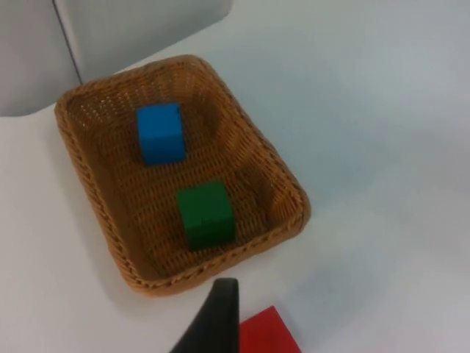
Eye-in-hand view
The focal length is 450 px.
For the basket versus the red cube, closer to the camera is the red cube.
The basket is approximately 7.7 in in width.
